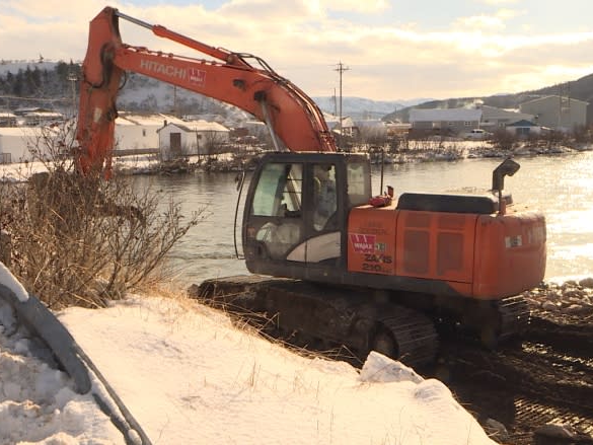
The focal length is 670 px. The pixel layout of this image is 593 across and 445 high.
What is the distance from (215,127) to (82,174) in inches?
2496

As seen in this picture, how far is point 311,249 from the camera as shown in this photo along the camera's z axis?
8462 millimetres

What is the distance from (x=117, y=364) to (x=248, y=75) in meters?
6.00

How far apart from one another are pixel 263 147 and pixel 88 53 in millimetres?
50182

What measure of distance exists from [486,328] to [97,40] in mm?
7407

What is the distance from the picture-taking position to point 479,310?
838cm

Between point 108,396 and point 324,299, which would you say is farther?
point 324,299

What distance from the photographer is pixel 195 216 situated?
25.8ft

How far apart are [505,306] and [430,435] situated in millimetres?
4453

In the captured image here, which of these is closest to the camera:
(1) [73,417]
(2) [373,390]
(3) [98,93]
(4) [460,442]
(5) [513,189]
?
(1) [73,417]

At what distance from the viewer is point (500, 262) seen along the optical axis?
745 centimetres

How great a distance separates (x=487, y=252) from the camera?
7432mm

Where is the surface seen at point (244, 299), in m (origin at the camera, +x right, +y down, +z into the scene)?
(-0.72, 1.08, 9.37)

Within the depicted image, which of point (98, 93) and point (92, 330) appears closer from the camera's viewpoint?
point (92, 330)

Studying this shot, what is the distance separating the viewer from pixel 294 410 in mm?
4291

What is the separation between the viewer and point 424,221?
7805 millimetres

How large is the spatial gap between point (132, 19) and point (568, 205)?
61.9ft

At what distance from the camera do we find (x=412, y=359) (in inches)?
302

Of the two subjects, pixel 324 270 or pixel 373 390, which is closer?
pixel 373 390

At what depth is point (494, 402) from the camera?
22.5ft

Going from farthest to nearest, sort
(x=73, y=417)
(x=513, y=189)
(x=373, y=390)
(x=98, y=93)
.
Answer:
(x=513, y=189) > (x=98, y=93) > (x=373, y=390) > (x=73, y=417)

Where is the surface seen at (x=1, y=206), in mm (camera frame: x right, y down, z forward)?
(-2664, -147, 5978)

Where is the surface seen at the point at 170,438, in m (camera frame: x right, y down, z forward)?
(-0.70, 1.21, 3.73)
